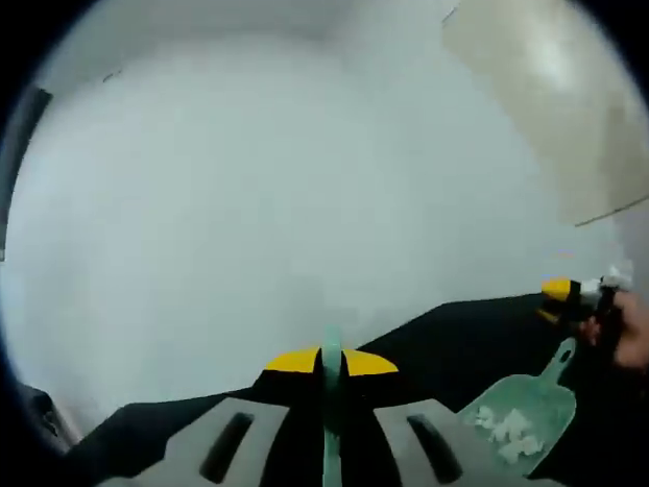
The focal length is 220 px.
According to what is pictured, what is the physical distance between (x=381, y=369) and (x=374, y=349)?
53.6 cm

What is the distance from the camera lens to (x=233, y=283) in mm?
549

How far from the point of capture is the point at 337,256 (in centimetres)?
66.3

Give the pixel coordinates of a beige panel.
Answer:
(554, 84)

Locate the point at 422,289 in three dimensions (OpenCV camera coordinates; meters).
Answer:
(0.355, 0.167, 0.738)

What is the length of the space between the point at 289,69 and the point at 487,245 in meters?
1.065

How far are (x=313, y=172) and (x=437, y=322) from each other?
2.003 ft

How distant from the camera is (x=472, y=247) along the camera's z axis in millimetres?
591

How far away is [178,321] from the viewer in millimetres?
473

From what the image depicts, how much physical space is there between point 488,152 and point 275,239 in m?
0.664

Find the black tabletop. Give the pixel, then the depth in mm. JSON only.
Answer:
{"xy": [440, 340], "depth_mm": 439}

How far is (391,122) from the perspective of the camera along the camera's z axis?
770 mm

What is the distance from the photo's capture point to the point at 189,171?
558 millimetres

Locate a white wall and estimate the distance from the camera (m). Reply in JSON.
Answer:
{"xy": [251, 199], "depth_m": 0.612}

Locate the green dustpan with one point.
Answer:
(533, 403)

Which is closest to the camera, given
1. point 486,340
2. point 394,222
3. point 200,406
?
point 486,340

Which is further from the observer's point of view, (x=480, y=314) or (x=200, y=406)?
(x=480, y=314)

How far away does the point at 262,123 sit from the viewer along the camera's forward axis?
26.51 inches

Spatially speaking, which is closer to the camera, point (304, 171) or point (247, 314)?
point (247, 314)

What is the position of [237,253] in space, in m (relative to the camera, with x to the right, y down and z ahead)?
(-0.237, 0.028, 0.568)

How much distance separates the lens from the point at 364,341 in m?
0.633
